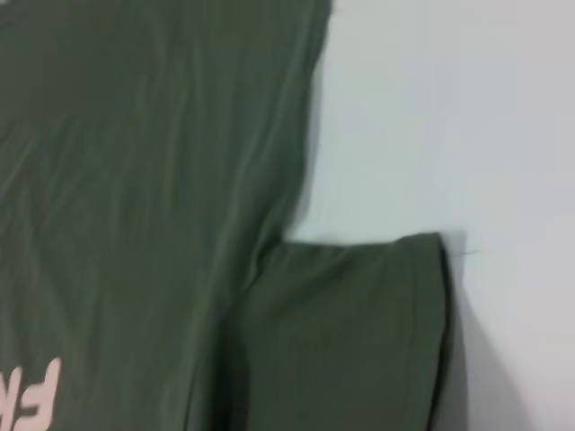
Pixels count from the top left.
If I'm looking through this camera, how far away is pixel x=91, y=409? Roughly is fine. Answer in a sentence. -> The depth is 318 millimetres.
Give me the depth of pixel x=441, y=30. Roughly is fine. Answer in a sentence. -> It's about 304 millimetres away.
which one closer to camera, pixel x=314, y=180 or pixel x=412, y=364? Answer in a sentence. -> That would be pixel x=412, y=364.
When you look at this photo, can you tell me which of the two, pixel x=199, y=118 or pixel x=66, y=415, is positioned farther away from the camera that took it? Answer in a sentence. -> The more distant is pixel x=199, y=118.
